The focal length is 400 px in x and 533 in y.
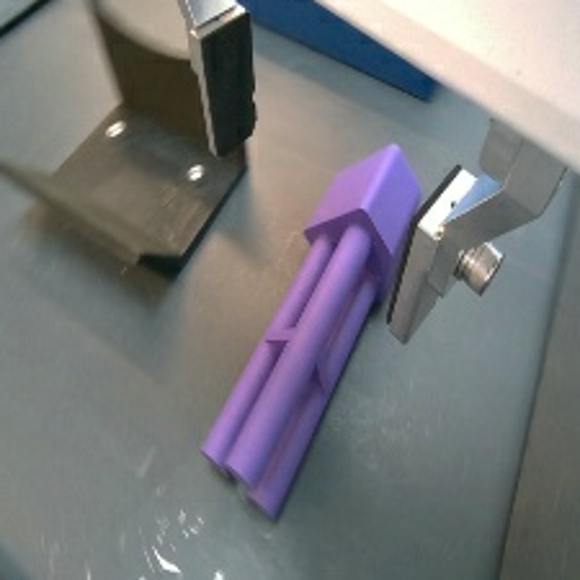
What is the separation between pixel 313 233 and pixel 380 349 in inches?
2.48

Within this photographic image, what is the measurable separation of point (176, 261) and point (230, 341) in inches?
2.32

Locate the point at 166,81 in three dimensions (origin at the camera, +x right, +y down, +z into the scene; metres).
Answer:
(-0.085, -0.108, 0.276)

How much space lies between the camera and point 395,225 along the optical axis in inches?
8.32

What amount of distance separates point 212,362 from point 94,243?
0.11 metres

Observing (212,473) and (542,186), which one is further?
(212,473)

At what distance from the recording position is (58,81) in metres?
0.35

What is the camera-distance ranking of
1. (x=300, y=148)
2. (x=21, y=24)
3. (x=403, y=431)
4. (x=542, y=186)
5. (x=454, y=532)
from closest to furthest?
(x=542, y=186) < (x=454, y=532) < (x=403, y=431) < (x=300, y=148) < (x=21, y=24)

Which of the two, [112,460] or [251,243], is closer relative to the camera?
[112,460]

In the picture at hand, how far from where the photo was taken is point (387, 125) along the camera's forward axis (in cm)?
31.0

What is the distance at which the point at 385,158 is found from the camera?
0.21 m

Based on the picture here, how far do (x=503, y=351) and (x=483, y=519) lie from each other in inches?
2.84

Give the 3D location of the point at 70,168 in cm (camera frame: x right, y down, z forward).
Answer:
(-15.8, -6.6, 28.9)

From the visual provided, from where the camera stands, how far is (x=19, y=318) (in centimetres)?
24.4

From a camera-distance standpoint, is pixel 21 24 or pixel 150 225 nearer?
pixel 150 225

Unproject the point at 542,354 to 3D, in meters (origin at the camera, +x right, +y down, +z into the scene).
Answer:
(0.141, 0.027, 0.222)

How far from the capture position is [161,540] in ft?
0.61

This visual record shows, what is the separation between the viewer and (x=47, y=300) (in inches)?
9.79

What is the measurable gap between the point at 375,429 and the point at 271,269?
96 millimetres

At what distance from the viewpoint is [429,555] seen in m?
0.18

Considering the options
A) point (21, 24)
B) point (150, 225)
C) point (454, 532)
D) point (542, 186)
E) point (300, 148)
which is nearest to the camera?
point (542, 186)

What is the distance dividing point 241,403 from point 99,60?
299 mm

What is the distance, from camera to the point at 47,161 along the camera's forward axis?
0.30 m
